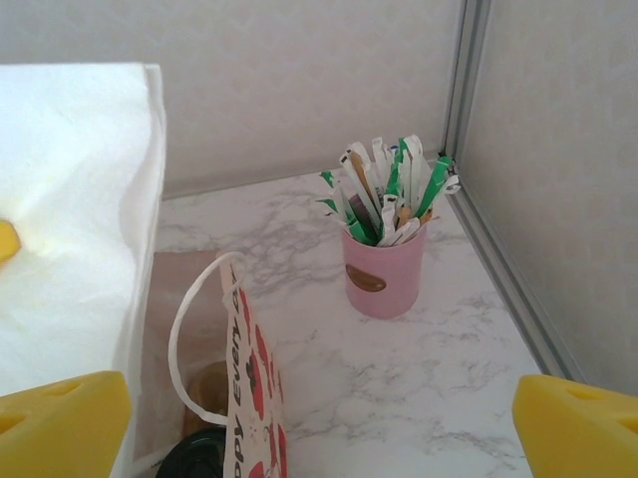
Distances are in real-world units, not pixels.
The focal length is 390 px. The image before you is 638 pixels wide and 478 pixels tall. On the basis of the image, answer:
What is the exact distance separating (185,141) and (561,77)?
58.6cm

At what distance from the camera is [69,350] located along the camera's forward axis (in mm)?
155

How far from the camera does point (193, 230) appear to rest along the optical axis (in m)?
0.71

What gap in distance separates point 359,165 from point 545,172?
26.3 centimetres

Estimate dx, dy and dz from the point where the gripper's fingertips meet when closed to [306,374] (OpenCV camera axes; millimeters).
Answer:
(-17, 138, 419)

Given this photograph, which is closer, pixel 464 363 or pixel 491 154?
pixel 464 363

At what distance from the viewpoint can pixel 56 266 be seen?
0.557ft

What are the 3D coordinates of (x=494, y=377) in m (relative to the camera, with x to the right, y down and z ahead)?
(0.218, 0.168, 0.483)

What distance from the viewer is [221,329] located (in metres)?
0.42

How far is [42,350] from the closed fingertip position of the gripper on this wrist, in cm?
13.0

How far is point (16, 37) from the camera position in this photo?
1.795ft

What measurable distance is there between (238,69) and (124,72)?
0.51 metres

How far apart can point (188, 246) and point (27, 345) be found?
53.9cm

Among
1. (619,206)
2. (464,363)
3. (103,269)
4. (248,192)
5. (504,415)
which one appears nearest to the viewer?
(103,269)

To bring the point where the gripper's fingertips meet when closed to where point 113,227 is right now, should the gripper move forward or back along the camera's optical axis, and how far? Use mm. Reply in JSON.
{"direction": "forward", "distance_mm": 74}

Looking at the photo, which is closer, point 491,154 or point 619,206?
point 619,206

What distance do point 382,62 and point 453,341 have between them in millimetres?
458

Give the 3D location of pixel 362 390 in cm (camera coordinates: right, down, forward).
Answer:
(5.5, 18.7, 49.1)

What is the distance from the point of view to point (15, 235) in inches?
6.97

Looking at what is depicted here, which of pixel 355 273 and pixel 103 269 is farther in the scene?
pixel 355 273

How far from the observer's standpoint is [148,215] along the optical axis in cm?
16.4

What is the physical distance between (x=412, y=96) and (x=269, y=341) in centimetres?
49.5

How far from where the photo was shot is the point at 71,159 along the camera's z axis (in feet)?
0.57

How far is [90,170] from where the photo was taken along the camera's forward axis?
0.565 feet

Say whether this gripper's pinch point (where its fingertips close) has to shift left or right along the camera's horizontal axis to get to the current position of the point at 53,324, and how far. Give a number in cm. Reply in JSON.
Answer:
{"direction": "left", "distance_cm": 10.9}

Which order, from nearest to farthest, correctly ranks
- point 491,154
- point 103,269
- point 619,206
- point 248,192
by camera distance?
1. point 103,269
2. point 619,206
3. point 491,154
4. point 248,192

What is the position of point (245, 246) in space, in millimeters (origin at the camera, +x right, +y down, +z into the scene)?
(-125, 7, 671)
